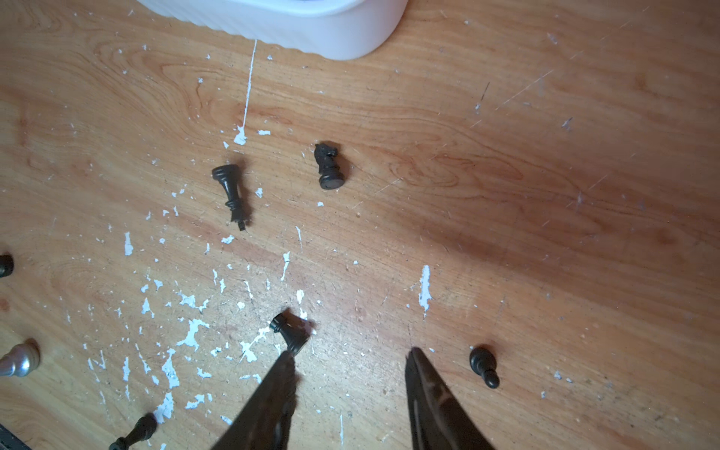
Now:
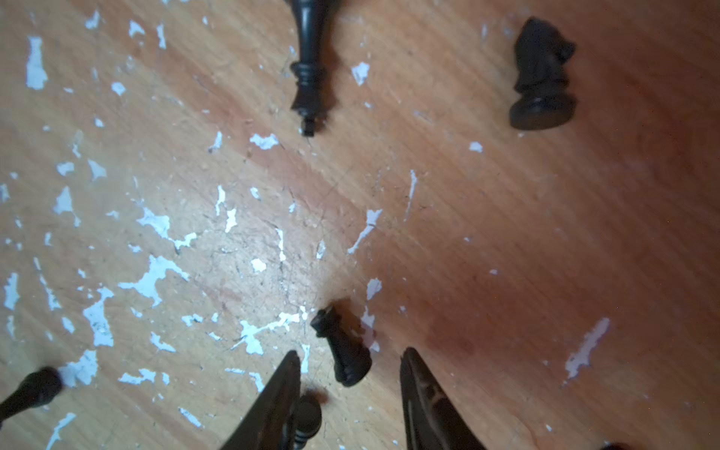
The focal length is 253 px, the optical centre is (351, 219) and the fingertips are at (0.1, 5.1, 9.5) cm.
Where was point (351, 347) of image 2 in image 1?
[298, 335]
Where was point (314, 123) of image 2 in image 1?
[244, 223]
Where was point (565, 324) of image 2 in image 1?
[405, 277]
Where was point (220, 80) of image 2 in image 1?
[203, 219]
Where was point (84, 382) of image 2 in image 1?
[168, 416]
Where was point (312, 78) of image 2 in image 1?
[236, 205]
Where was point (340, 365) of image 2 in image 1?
[289, 346]
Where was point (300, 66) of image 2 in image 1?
[229, 203]
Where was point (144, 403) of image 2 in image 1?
[201, 420]
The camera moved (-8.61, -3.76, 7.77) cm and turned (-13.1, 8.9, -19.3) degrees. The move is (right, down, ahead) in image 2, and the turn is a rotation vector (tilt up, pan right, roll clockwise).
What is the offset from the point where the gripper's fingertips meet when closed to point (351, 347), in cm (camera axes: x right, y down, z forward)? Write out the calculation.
Same point in image 1: (298, 335)
Lens distortion: small
With the camera's turn undone = (298, 335) rotated by (13.1, -8.9, 19.3) degrees = (235, 246)
Parallax in x = 235 - 351 = -116 px
Pixels from centre = 235 - 351 = -116 px
Depth = (focal length × move right - pixels from centre × move ahead) / parallax = (253 × (-8.61) - (-116) × 7.77) / (-116) = (-2178.33 - (-901.32)) / (-116) = -1277.01 / (-116) = 11.0 cm
Right of the camera ≈ 0.0 cm
Down from the camera ≈ 5.2 cm
Offset = (right, down, depth) - fingertips = (0.0, 5.2, 11.0) - (0.1, 5.1, 9.5) = (-0.1, 0.1, 1.5) cm
Would the fingertips close on that exact spot? maybe
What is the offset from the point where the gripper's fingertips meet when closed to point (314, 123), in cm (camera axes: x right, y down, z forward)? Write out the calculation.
Same point in image 1: (244, 223)
Lens distortion: small
With the camera's turn undone = (244, 223) rotated by (13.1, -8.9, 19.3) degrees = (205, 115)
Parallax in x = 205 - 314 = -109 px
Pixels from centre = 205 - 351 = -146 px
Depth = (focal length × move right - pixels from centre × move ahead) / parallax = (253 × (-8.61) - (-146) × 7.77) / (-109) = (-2178.33 - (-1134.42)) / (-109) = -1043.91 / (-109) = 9.6 cm
Right of the camera ≈ -1.4 cm
Down from the camera ≈ -3.4 cm
Offset = (right, down, depth) - fingertips = (-1.4, -3.4, 9.6) - (0.1, 5.1, 9.5) = (-1.5, -8.5, 0.1) cm
Would the fingertips close on that exact spot? no
